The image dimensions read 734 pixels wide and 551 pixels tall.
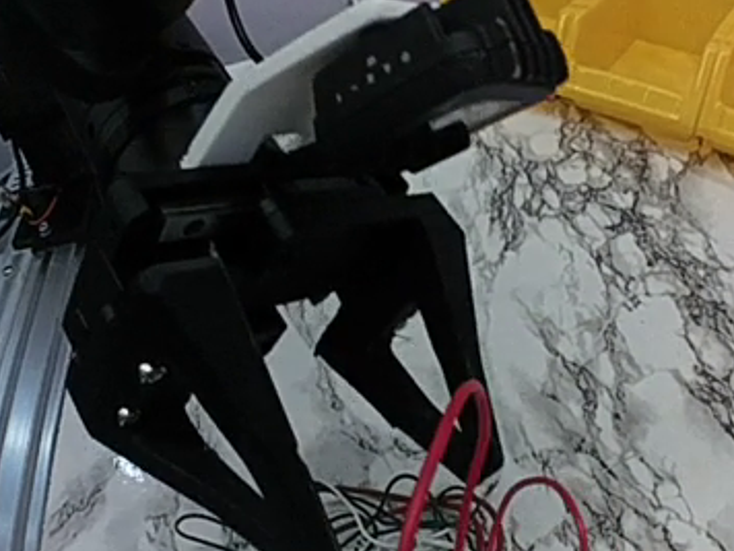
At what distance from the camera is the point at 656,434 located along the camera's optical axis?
34.1 cm

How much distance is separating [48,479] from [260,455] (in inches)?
11.57

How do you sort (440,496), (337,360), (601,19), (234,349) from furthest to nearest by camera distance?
1. (601,19)
2. (440,496)
3. (337,360)
4. (234,349)

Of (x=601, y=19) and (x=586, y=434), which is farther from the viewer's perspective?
(x=601, y=19)

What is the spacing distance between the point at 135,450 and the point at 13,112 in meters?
0.438

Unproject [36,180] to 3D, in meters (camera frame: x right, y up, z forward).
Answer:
(-0.294, 0.085, 0.584)

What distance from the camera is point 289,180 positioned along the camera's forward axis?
0.192 metres

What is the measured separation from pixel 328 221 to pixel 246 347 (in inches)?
1.90

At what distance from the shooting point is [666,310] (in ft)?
1.308

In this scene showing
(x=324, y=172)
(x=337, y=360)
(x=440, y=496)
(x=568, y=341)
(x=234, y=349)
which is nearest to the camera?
(x=234, y=349)

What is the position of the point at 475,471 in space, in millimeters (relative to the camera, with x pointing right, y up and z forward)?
(32, -59, 208)

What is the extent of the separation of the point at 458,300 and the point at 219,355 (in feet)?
0.276

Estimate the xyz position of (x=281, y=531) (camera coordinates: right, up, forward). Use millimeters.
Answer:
(-20, -59, 158)

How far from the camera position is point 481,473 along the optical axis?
0.692 feet

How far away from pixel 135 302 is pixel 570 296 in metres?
0.320

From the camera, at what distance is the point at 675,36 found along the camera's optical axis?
600mm

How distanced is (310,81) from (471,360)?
0.309 ft

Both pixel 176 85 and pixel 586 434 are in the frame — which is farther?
pixel 586 434

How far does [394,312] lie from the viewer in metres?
0.223

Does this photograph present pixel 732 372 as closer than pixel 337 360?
No

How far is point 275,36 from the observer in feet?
2.558

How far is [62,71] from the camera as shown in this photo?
0.683 feet

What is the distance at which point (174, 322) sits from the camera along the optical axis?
148mm
